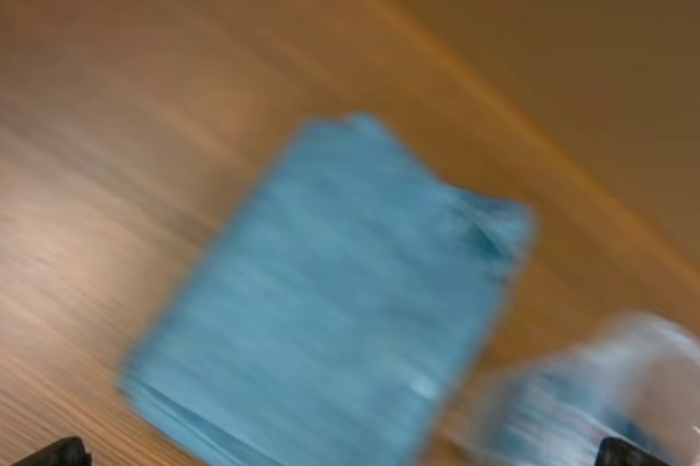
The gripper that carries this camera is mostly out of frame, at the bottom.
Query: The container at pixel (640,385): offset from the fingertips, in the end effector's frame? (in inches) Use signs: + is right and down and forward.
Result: +7, +4, +7
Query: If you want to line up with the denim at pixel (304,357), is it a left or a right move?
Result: left
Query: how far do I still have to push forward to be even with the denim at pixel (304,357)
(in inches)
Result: 7
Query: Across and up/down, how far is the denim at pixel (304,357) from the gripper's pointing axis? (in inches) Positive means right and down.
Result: -1, +4
